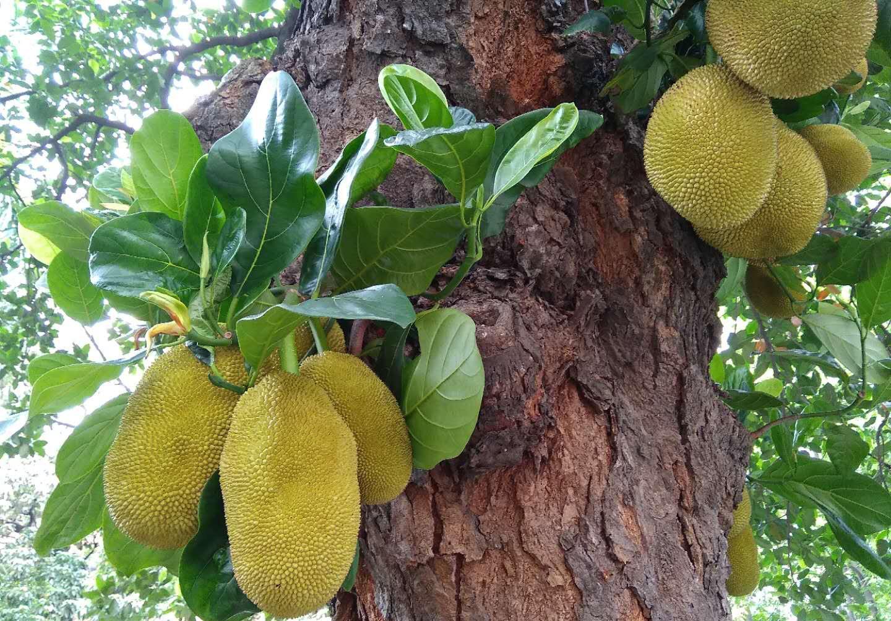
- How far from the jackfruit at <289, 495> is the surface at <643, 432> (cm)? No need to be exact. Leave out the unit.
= 60
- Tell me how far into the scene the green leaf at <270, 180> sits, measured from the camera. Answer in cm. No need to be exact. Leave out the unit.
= 93
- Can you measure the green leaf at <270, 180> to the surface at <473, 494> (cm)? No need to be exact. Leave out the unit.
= 46
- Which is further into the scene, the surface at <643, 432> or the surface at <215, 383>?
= surface at <643, 432>
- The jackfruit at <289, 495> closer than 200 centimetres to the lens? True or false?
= True.
